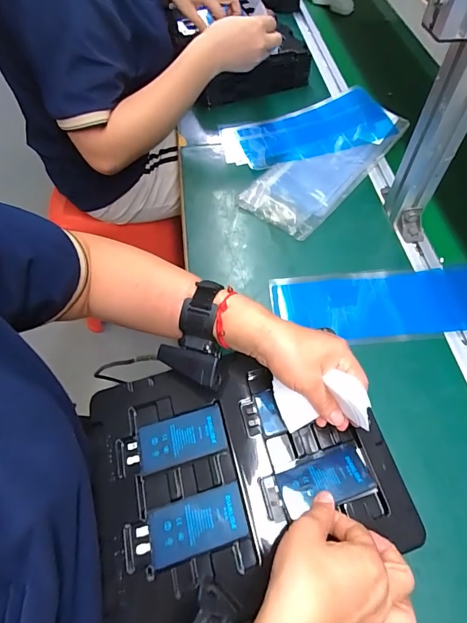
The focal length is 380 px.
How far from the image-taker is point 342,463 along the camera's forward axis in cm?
37.3

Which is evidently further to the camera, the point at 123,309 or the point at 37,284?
the point at 123,309

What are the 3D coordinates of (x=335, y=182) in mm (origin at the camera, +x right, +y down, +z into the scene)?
(156, -198, 548)

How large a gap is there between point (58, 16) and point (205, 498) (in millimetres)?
540

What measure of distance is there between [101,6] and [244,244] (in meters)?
0.352

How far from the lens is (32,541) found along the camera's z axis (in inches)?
9.62

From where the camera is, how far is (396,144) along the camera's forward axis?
1.907ft

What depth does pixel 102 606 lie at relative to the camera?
0.338 metres

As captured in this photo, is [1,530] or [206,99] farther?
[206,99]

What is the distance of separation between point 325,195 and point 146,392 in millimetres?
356

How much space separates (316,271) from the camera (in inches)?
19.15

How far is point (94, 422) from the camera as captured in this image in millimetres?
407

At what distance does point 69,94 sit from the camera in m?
0.487

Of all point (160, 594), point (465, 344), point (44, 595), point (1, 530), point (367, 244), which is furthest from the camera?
point (367, 244)

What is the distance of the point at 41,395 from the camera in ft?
0.944

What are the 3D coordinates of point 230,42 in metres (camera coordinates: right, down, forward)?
(-0.004, -0.388, 0.506)

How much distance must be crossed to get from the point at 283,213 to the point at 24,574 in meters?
0.435

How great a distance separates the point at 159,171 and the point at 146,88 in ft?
0.759

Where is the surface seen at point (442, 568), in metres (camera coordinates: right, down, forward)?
(0.181, 0.217, 0.341)

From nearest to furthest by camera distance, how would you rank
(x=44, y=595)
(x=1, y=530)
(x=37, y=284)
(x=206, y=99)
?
(x=1, y=530)
(x=44, y=595)
(x=37, y=284)
(x=206, y=99)

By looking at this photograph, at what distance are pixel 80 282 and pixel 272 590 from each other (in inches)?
11.31

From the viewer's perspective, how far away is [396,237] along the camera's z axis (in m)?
0.519
